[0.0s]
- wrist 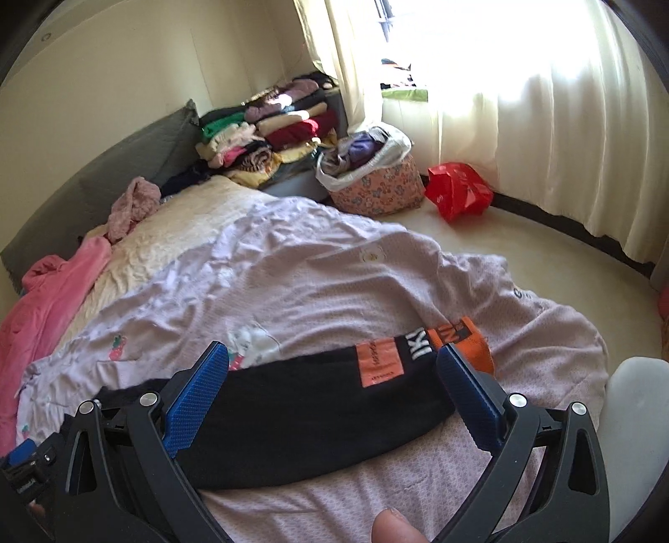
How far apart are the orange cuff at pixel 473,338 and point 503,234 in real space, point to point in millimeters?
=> 1142 mm
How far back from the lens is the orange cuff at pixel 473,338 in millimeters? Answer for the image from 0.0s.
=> 208 mm
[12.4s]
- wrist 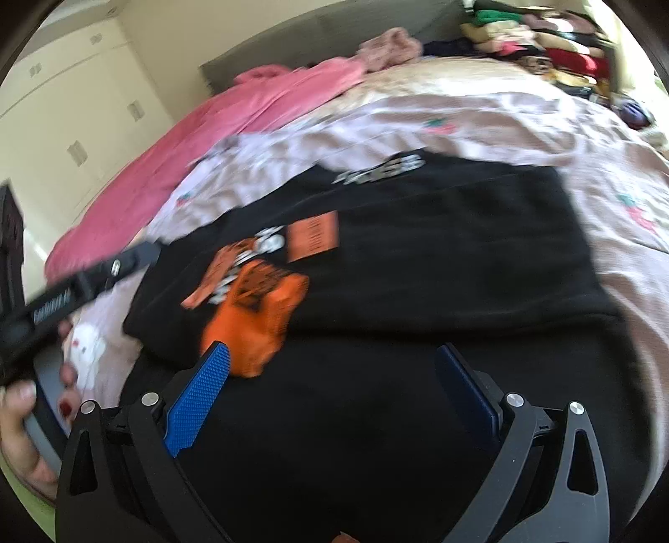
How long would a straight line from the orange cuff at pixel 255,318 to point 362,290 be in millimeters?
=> 76 mm
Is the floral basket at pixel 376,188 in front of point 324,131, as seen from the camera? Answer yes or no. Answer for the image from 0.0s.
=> yes
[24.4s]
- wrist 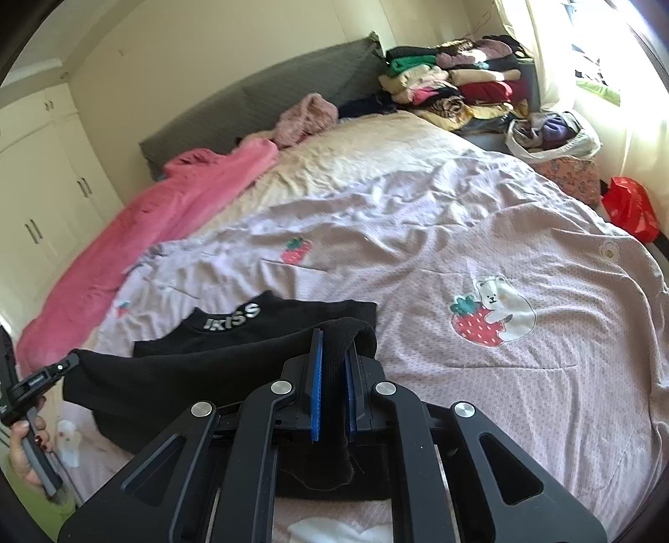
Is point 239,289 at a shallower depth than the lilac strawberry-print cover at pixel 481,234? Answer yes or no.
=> no
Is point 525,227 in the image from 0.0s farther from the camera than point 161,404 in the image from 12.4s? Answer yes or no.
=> yes
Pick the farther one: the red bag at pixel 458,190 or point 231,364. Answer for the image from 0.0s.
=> the red bag at pixel 458,190
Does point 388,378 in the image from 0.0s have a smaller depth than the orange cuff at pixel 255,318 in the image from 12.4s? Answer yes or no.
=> no
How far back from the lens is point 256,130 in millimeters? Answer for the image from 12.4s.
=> 694 mm
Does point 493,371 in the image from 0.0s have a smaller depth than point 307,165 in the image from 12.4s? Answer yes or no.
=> yes
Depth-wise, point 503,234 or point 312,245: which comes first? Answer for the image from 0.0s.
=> point 312,245
